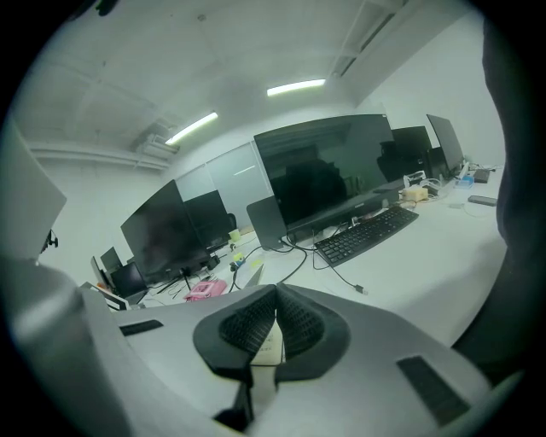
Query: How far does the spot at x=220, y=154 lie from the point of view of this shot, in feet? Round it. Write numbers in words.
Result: ten feet
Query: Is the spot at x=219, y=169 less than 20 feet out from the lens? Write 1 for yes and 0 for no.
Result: 1
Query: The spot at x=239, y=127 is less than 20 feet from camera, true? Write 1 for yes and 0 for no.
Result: 1
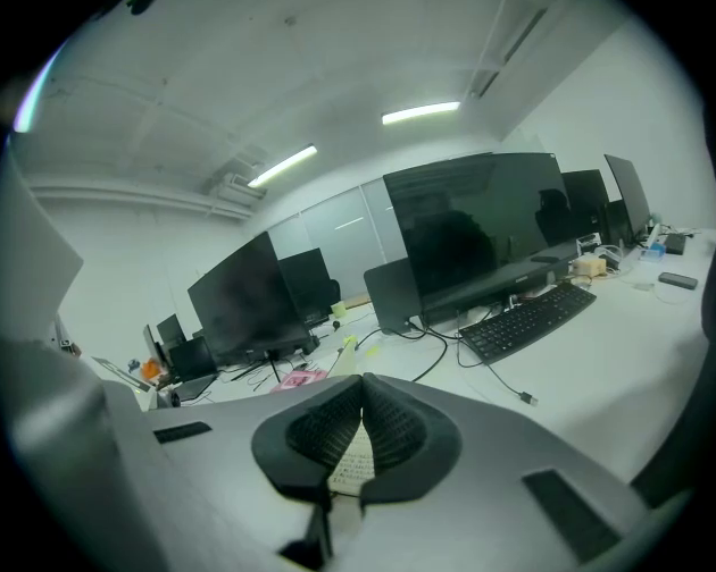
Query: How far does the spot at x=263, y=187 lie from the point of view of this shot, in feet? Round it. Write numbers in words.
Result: ten feet
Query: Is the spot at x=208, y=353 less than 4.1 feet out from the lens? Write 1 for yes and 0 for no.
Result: 1
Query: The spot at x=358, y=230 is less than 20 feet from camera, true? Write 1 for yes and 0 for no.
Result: 1
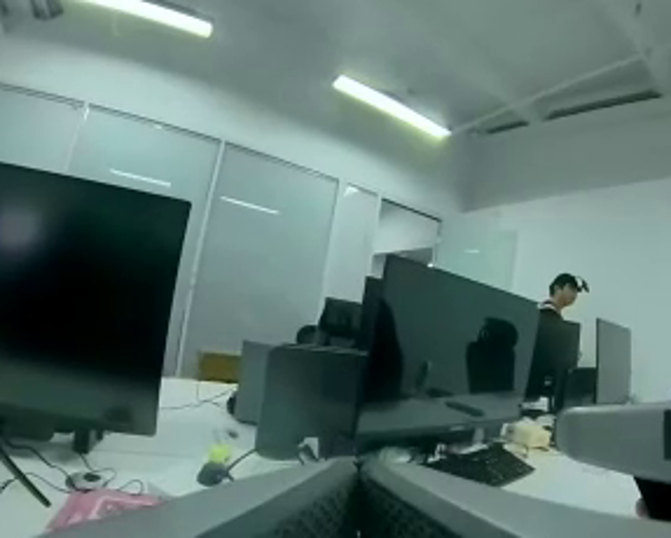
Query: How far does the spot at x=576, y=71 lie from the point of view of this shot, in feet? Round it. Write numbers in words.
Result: nine feet
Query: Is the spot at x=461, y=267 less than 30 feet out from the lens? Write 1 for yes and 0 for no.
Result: 1
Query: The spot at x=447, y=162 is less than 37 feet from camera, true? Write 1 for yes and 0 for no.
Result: 1
